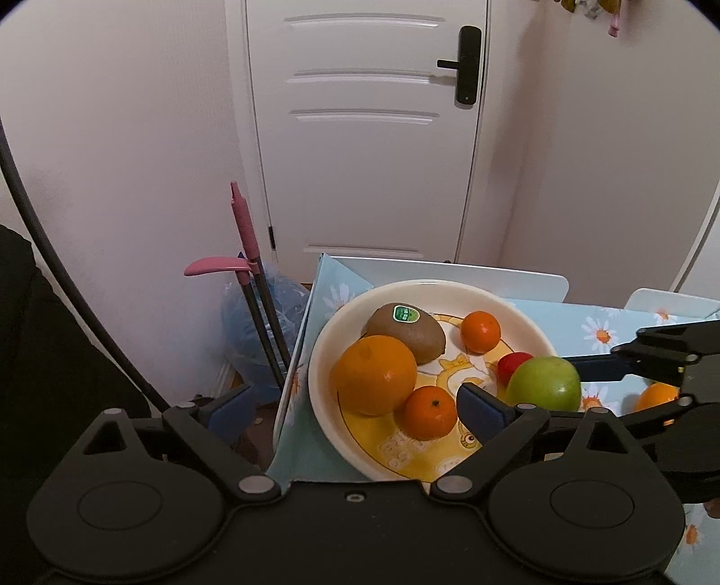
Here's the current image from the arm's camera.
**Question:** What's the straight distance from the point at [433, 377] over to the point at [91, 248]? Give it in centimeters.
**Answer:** 61.7 centimeters

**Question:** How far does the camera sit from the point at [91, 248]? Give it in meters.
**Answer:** 0.473 meters

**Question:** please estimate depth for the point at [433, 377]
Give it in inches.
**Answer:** 10.6 inches

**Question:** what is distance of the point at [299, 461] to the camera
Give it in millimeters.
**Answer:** 211 millimeters

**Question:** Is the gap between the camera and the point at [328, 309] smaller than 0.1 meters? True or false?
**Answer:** False

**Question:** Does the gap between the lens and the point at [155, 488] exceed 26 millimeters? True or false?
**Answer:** True

